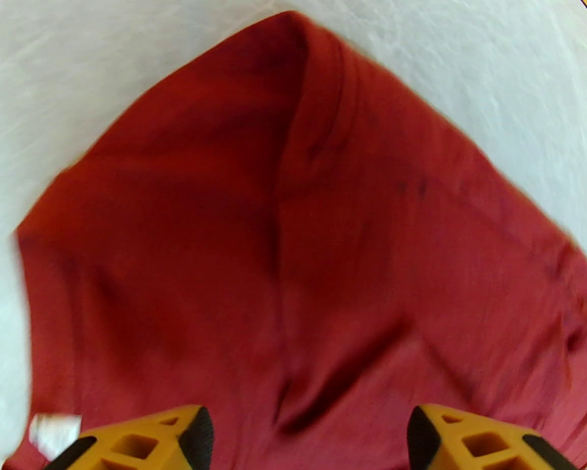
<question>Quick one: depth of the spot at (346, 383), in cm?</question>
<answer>~12.7 cm.</answer>
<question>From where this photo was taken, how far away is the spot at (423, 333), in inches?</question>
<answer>~5.2 in.</answer>
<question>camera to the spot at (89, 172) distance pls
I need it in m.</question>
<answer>~0.096 m.</answer>
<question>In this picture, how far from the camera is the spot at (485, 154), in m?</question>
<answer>~0.133 m.</answer>
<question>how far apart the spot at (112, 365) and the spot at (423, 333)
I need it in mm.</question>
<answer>~126 mm.</answer>
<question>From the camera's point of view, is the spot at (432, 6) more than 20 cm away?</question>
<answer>No.</answer>
